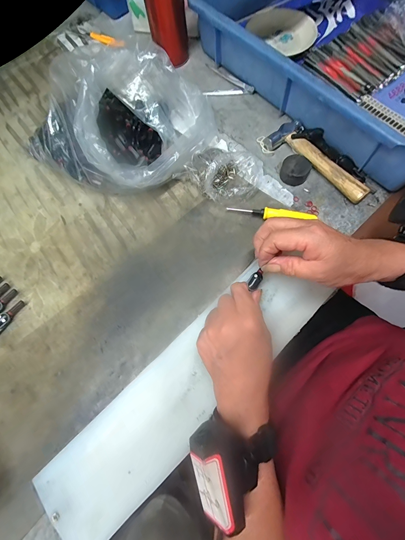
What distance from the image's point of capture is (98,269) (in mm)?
346

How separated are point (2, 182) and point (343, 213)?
0.500 meters

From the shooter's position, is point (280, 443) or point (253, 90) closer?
point (280, 443)

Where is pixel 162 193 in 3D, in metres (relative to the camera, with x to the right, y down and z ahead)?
(-0.057, -0.111, 0.377)

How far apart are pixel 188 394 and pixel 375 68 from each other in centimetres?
54.2

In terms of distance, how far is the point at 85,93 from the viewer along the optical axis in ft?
0.984

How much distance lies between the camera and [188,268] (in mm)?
340

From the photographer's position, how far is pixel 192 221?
0.359 meters

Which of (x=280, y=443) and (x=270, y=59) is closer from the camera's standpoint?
(x=280, y=443)

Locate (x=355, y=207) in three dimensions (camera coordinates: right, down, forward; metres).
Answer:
(0.208, -0.085, 0.353)

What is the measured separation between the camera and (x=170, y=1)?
0.381 meters

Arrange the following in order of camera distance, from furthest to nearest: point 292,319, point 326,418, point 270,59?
point 270,59, point 292,319, point 326,418

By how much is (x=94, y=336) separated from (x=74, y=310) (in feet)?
0.147

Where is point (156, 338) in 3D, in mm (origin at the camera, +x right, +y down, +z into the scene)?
(-55, 82, 314)

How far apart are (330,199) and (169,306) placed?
0.264 metres

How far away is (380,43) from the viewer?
1.353 feet

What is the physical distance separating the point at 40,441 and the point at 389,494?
317mm

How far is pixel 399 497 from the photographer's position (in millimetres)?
158

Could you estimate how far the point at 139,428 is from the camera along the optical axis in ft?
0.910

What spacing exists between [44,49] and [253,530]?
2.443 feet

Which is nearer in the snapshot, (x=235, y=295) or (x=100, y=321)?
(x=235, y=295)

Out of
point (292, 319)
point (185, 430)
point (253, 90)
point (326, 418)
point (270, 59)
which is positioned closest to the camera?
point (326, 418)

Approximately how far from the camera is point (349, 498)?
17.4cm
